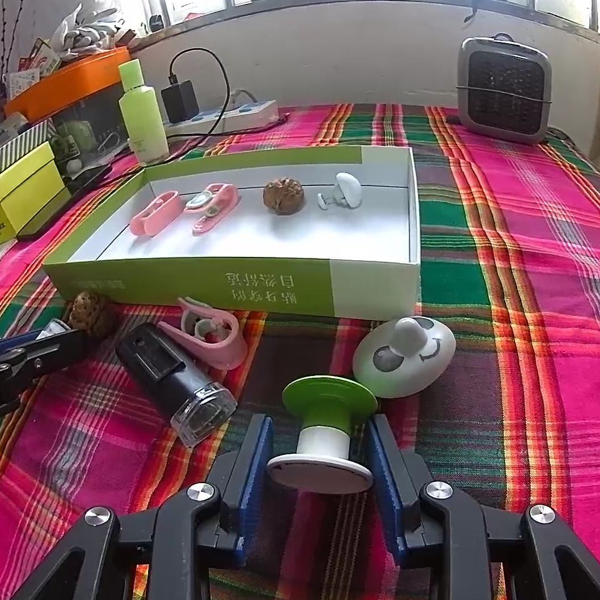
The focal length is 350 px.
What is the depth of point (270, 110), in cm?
43.5
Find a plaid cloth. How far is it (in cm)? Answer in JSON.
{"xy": [590, 393], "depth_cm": 12.3}
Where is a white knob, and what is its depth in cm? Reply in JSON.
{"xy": [407, 339], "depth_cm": 12.8}
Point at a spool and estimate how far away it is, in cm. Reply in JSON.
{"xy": [328, 406], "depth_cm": 11.4}
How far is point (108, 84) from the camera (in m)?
0.440
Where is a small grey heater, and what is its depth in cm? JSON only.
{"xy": [505, 78], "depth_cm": 27.5}
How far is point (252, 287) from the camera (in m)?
0.164
